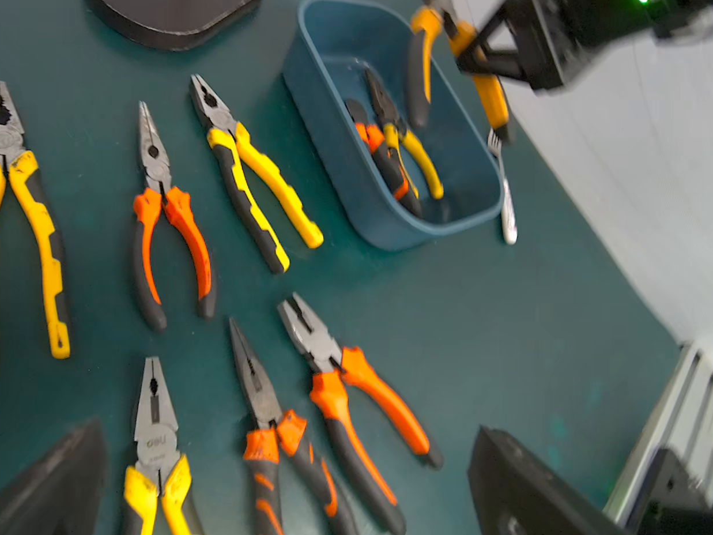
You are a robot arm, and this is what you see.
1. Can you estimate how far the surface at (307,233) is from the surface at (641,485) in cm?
40.8 cm
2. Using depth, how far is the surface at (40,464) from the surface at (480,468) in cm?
9.8 cm
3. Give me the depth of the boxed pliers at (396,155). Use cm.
41.5 cm
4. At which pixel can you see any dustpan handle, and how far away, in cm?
Dustpan handle not visible
